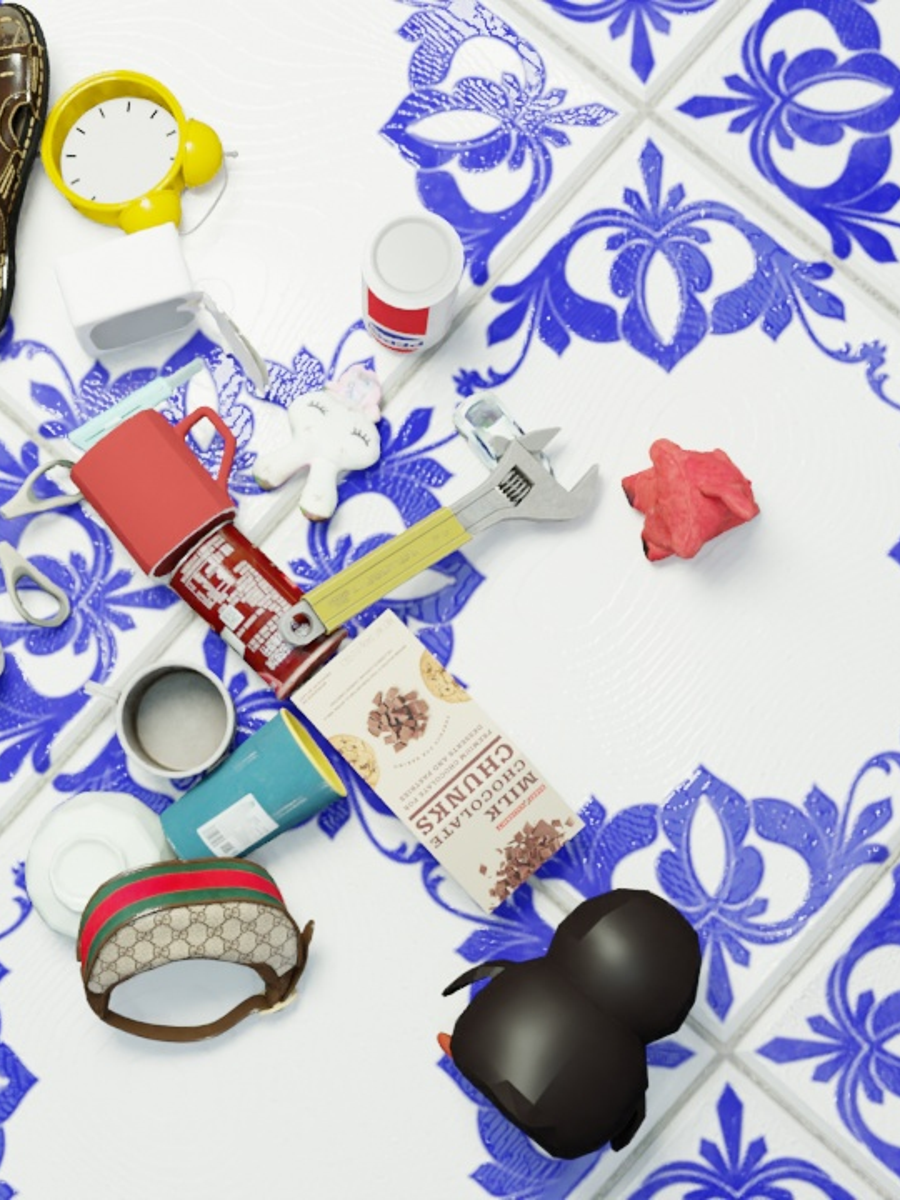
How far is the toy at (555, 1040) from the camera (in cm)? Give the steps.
Endpoints: (494, 1108), (685, 917)
True size ~ 18.4 cm
Apparent size = sqrt((685 - 494)**2 + (1108 - 917)**2) = 270 px
Focal length ~ 1530 px
Depth = focal length * true size / apparent size = 1530 * 18.4 / 270 = 104.3 cm
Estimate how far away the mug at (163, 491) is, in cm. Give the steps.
Endpoints: (106, 526), (229, 428)
True size ~ 11.6 cm
Apparent size = sqrt((229 - 106)**2 + (526 - 428)**2) = 157 px
Depth = focal length * true size / apparent size = 1530 * 11.6 / 157 = 113.0 cm
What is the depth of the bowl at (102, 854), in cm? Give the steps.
Endpoints: (34, 909), (156, 812)
True size ~ 11.4 cm
Apparent size = sqrt((156 - 34)**2 + (909 - 812)**2) = 156 px
Depth = focal length * true size / apparent size = 1530 * 11.4 / 156 = 111.8 cm
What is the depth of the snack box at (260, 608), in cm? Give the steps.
Endpoints: (192, 546), (317, 671)
True size ~ 12.9 cm
Apparent size = sqrt((317 - 192)**2 + (671 - 546)**2) = 177 px
Depth = focal length * true size / apparent size = 1530 * 12.9 / 177 = 111.5 cm
